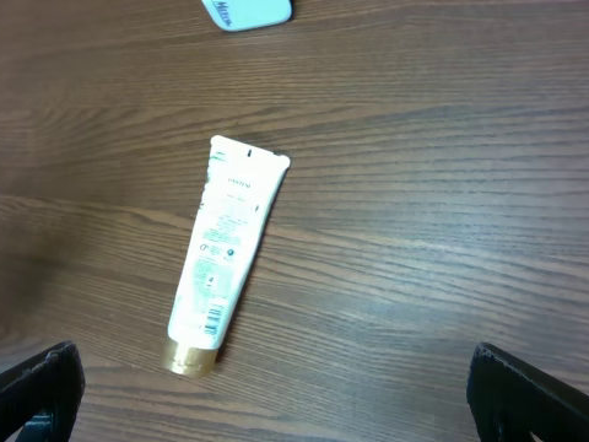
fingertips to the tube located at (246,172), forward component along the gripper's axis only? 28.8cm or so.
Please report the left/right offset of the tube from the gripper. Maybe 2.8cm left.
